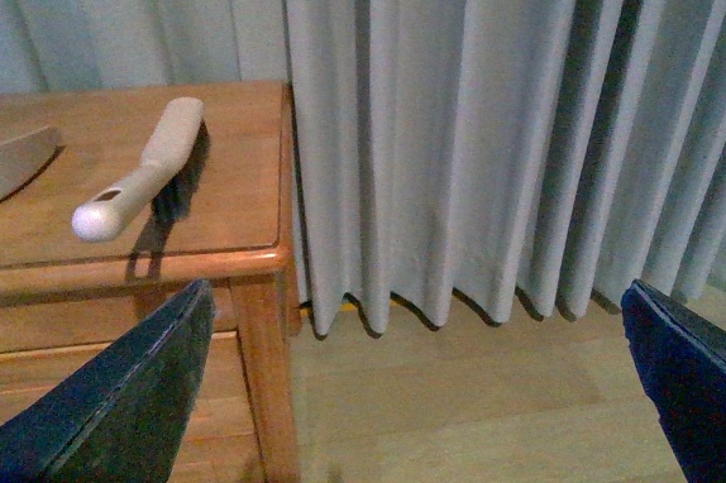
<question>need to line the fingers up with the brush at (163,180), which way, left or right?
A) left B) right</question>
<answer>A) left</answer>
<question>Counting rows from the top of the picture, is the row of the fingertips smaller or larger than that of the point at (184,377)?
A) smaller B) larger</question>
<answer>A) smaller</answer>
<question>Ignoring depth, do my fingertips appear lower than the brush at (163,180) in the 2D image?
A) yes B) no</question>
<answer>A) yes</answer>
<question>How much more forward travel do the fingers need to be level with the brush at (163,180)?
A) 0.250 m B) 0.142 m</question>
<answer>A) 0.250 m</answer>
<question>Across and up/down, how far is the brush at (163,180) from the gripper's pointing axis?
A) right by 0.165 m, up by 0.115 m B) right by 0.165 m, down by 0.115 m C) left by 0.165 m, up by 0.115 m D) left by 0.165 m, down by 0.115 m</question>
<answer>D) left by 0.165 m, down by 0.115 m</answer>
